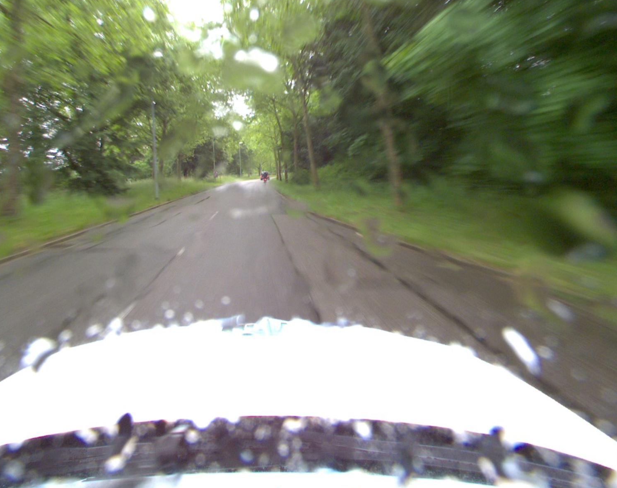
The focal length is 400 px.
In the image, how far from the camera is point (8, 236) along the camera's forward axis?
9483 mm

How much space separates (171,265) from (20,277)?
2.49 metres

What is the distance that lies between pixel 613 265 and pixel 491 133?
310 centimetres

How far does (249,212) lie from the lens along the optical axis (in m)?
16.0

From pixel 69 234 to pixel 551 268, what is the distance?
35.5 feet

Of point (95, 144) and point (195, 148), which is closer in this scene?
point (95, 144)

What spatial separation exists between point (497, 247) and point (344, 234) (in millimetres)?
3947

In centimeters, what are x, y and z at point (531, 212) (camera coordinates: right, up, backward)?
(446, 73, -900)

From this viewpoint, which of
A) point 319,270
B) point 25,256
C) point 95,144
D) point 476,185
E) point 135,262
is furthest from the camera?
point 95,144

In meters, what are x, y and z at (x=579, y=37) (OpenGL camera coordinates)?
(3.56, 2.73, -5.54)

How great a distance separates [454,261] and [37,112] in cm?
1955

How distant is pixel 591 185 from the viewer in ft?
30.8

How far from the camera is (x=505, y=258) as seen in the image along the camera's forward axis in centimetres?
620

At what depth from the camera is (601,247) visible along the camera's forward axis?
20.8 ft

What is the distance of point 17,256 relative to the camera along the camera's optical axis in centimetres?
793

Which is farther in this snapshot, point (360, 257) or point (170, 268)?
point (360, 257)

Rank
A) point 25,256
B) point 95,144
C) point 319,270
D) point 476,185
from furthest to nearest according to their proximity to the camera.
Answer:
1. point 95,144
2. point 476,185
3. point 25,256
4. point 319,270

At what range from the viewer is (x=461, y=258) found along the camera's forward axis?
6.94 metres

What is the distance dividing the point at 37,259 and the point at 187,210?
10063 mm

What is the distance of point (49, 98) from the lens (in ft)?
68.5

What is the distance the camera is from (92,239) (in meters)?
10.3

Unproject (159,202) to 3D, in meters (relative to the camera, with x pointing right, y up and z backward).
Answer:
(-8.21, 2.18, -21.07)

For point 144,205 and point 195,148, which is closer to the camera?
point 144,205
